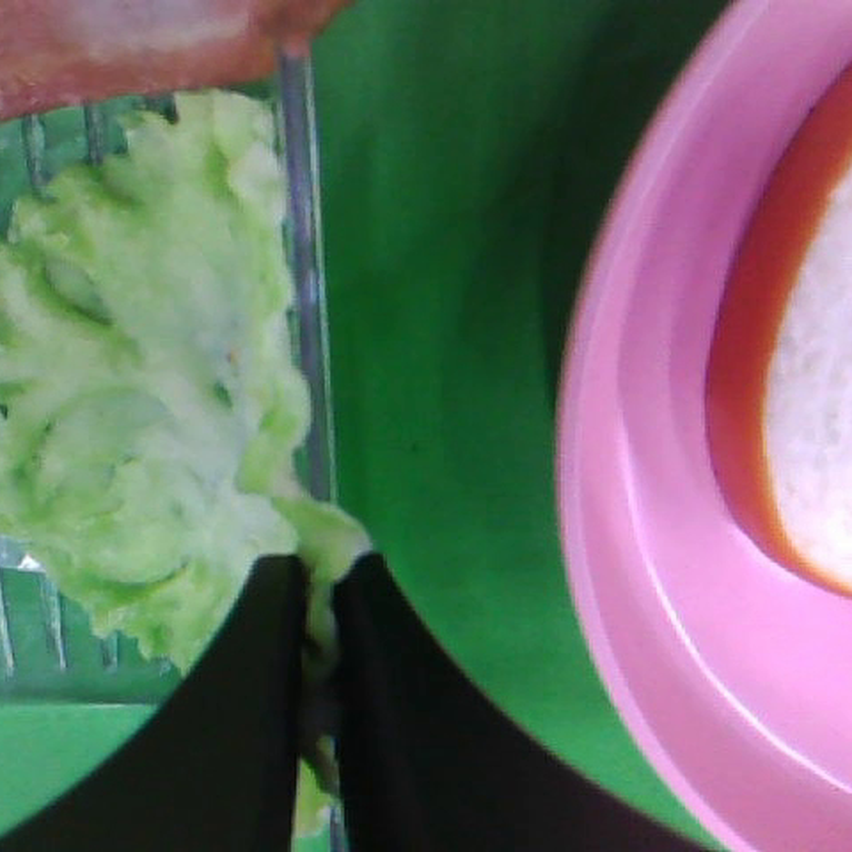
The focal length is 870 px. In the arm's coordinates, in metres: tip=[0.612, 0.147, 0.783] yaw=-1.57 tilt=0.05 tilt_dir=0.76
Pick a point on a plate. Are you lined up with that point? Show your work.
Plate: pixel (744, 673)
Where the gripper would land: (317, 468)
Gap right in the image ~ 0.080 m
Gap up in the image ~ -0.032 m
Image right, in the arm's axes = (cos(yaw), sin(yaw)) = (cos(-1.57), sin(-1.57)) = (0.001, -1.000)
Image up, in the arm's axes = (-sin(yaw), cos(yaw)) = (1.000, 0.001)
Move = gap right * image right + gap up * image up = 0.080 * (0.001, -1.000) + (-0.032) * (1.000, 0.001) = (-0.032, -0.080) m
Goal = tip + move = (0.612, 0.147) + (-0.032, -0.080) = (0.580, 0.067) m
Length of the move = sqrt((-0.032)**2 + (-0.080)**2) = 0.086 m
Lined up (within 0.02 m)? 0.086 >= 0.02, so no
